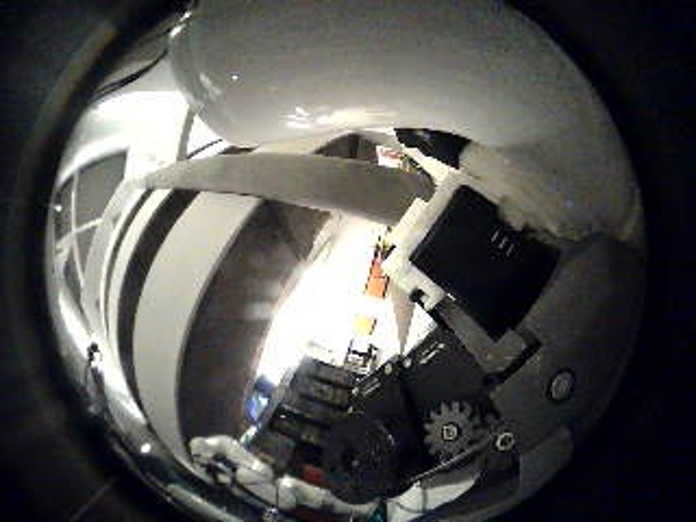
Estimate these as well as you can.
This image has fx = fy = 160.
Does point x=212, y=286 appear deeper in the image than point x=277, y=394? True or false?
false
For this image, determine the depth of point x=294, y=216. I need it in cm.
233 cm
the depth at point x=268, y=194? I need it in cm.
171 cm
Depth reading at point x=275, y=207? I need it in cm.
192 cm
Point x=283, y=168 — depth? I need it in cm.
160 cm
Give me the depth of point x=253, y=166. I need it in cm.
165 cm
